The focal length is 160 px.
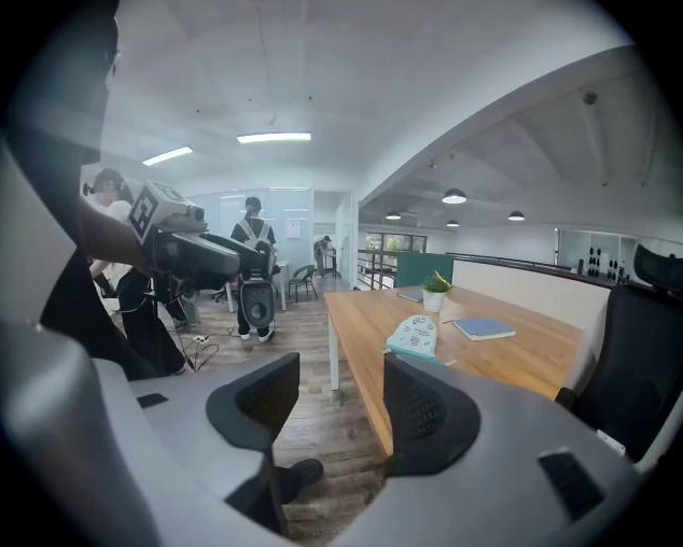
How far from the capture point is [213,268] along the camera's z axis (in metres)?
0.163

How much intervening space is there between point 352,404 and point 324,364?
48.7cm

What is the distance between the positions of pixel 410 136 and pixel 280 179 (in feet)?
9.002

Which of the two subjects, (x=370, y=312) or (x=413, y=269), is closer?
(x=370, y=312)

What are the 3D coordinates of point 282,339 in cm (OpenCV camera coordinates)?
(-67.3, 75.9, 172.7)

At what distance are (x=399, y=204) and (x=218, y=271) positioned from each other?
5.576 meters

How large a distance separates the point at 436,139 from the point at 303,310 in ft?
9.390

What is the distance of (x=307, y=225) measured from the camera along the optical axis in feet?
11.357

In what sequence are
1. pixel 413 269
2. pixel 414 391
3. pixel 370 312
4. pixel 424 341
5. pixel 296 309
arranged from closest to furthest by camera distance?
pixel 414 391 < pixel 424 341 < pixel 370 312 < pixel 413 269 < pixel 296 309

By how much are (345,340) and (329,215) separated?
13.518 feet

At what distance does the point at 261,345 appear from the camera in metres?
1.594

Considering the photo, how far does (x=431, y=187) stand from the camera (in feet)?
13.131

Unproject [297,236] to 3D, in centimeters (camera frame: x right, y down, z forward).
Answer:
(-95.4, -81.4, 344.6)

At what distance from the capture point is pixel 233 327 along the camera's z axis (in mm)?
1896

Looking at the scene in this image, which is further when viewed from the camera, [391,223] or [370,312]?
[391,223]

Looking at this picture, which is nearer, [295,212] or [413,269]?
[413,269]

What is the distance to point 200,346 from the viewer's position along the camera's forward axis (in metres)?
1.387

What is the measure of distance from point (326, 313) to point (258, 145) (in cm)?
370.6

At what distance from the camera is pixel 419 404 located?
64 mm

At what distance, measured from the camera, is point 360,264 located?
159.32 inches

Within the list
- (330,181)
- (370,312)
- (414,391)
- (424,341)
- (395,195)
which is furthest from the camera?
(395,195)

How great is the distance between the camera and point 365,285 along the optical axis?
12.807 feet

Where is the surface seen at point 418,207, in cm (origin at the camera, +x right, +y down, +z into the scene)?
(256.4, -221.6, 490.9)
